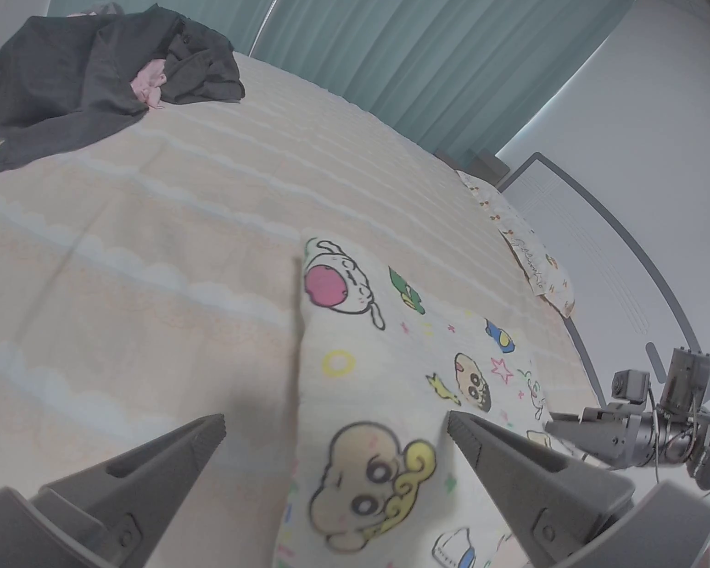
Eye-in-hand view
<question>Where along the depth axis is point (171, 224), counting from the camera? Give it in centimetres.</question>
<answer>about 13.1 centimetres</answer>
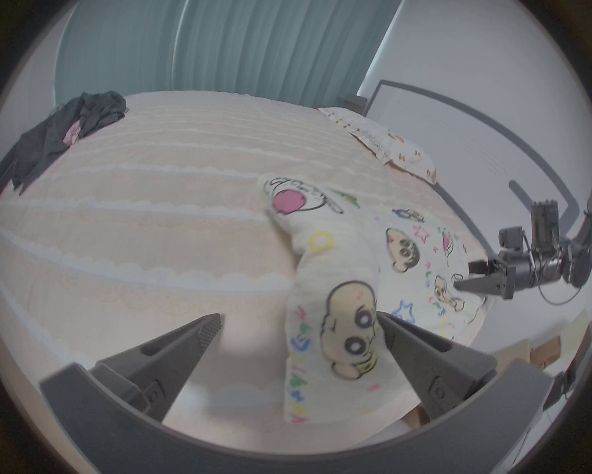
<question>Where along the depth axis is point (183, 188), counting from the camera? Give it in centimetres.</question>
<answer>about 15.6 centimetres</answer>
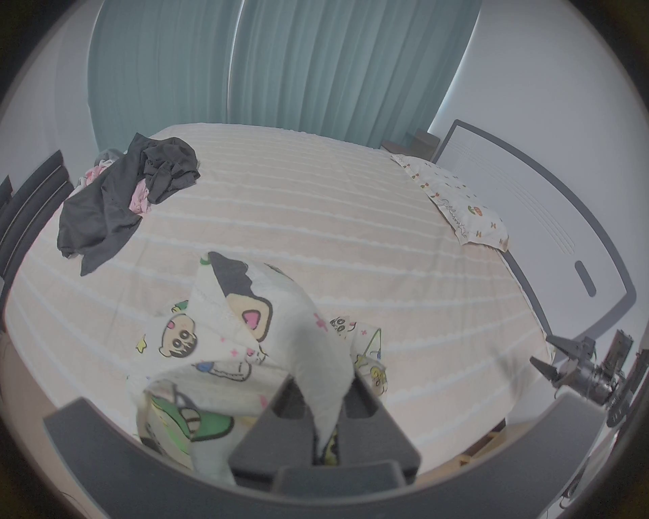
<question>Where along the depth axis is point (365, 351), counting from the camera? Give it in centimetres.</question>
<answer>about 22.8 centimetres</answer>
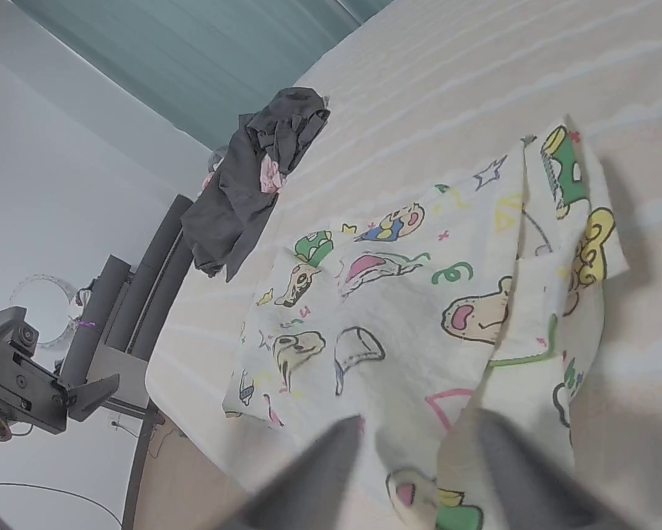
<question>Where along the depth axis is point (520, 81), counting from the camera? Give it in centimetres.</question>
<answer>about 23.3 centimetres</answer>
